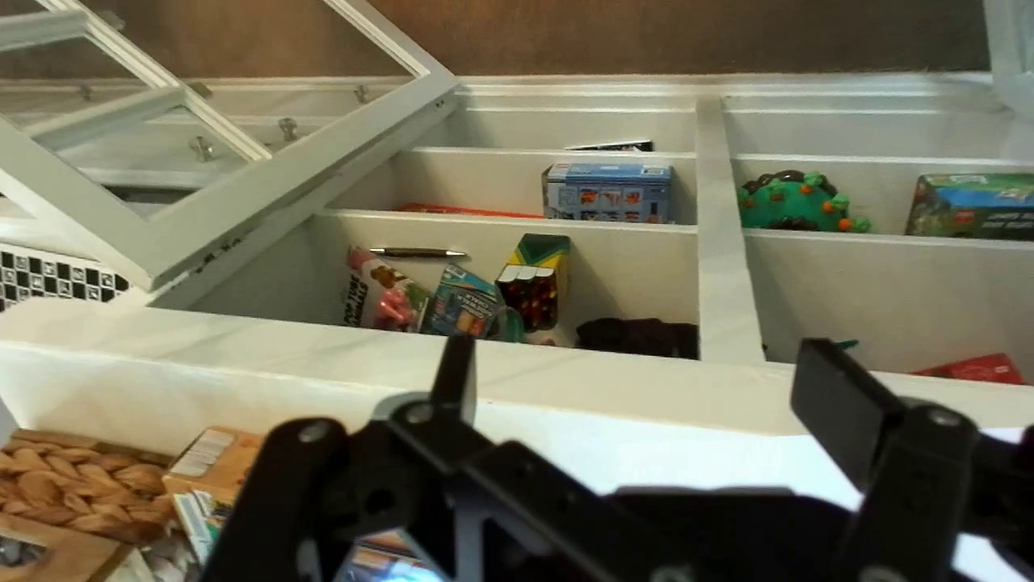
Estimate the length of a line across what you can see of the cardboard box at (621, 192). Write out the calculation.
Real size ≈ 19.7 cm
Edges: (544, 189), (670, 194)
Size in pixels = √((670 − 544)² + (194 − 189)²) = 126 px
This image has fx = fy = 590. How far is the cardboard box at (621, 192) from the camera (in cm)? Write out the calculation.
Distance = focal length × real size ÷ size in pixels = 590 × 19.7 ÷ 126 = 92.2 cm
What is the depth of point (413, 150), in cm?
103.3
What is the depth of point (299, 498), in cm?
9.1
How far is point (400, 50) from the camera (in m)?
1.237
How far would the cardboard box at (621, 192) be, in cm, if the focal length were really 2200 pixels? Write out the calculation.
Distance = focal length × real size ÷ size in pixels = 2200 × 19.7 ÷ 126 = 344.0 cm
